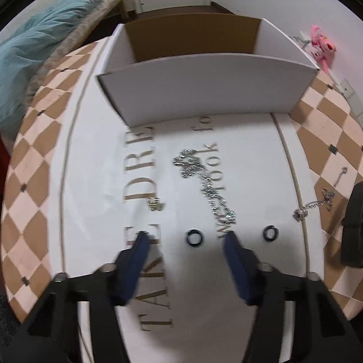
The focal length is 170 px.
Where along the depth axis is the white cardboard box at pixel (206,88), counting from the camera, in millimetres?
121 millimetres.
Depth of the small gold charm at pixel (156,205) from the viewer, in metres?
0.133 metres.
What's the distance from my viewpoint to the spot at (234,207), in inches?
5.0 inches.
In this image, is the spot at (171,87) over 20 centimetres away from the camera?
No.
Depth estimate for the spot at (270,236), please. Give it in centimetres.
11.9 centimetres.
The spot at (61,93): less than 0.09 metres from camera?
No.
